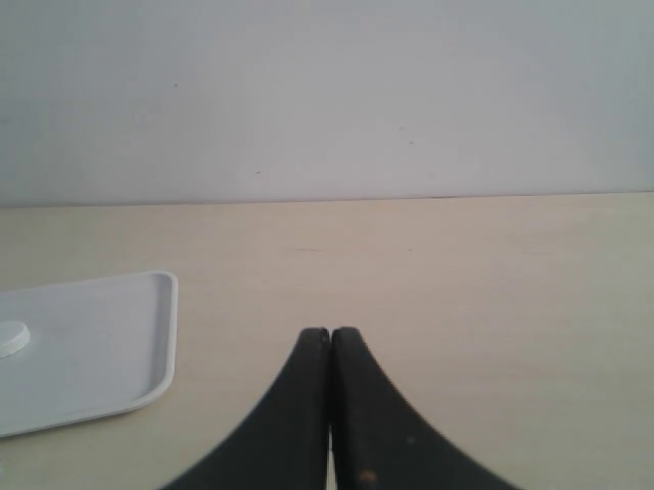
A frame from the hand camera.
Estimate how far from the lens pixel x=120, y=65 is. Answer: It's 62.9 centimeters away.
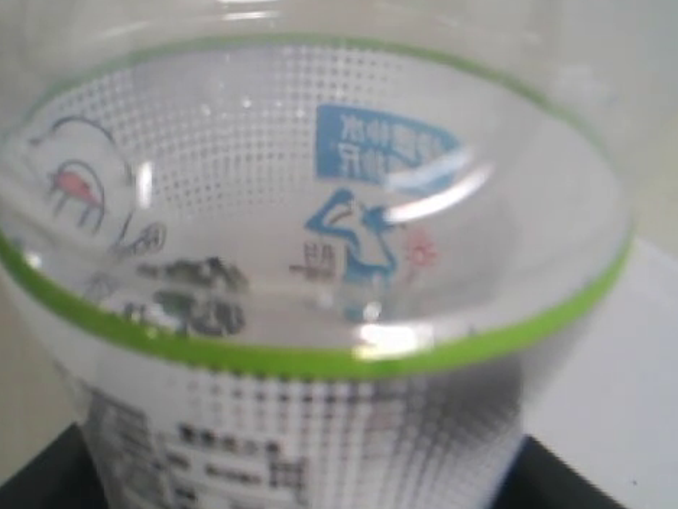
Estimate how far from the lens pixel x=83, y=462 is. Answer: It's 9.5 centimeters away.
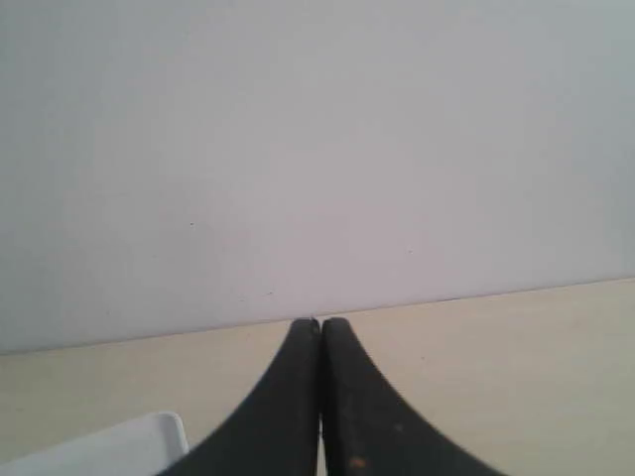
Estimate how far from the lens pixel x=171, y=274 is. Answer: It's 71.0 centimeters away.
